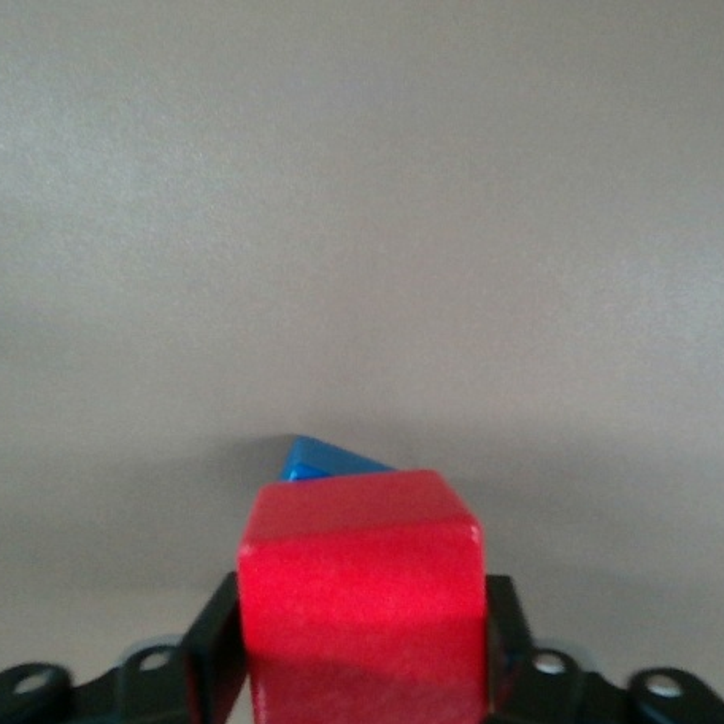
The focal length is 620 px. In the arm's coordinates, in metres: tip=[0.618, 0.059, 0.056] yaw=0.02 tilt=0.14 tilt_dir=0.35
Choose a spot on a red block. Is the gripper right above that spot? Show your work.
Red block: at (364, 572)
Where the gripper would land: (374, 607)
Error right in the image ≈ -0.005 m
Error up in the image ≈ 0.024 m
Image right, in the arm's axes = (cos(yaw), sin(yaw)) = (cos(0.02), sin(0.02)) = (1.000, 0.020)
Image up, in the arm's axes = (-sin(yaw), cos(yaw)) = (-0.020, 1.000)
Move = error right · image right + error up · image up = -0.005 · (1.000, 0.020) + 0.024 · (-0.020, 1.000) = (-0.005, 0.024) m
Target = tip + move = (0.618, 0.059) + (-0.005, 0.024) = (0.613, 0.083) m
Distance to move = √((-0.005)² + 0.024²) = 0.025 m
Lined up (within 0.02 m)? 0.025 ≥ 0.02, so no
